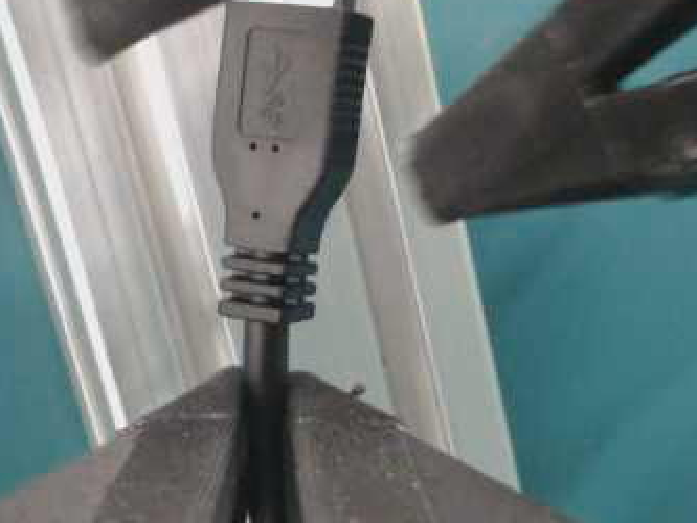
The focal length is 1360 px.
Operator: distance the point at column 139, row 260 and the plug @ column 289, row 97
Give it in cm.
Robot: About 5.2 cm apart.
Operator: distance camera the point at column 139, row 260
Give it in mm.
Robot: It's about 193 mm away.
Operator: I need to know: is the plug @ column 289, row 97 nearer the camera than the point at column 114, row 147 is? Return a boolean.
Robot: true
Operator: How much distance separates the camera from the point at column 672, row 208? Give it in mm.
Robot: The point at column 672, row 208 sits about 254 mm away.
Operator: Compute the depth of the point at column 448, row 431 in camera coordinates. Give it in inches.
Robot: About 8.2 in.
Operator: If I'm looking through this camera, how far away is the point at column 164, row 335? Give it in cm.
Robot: That's 19.6 cm.
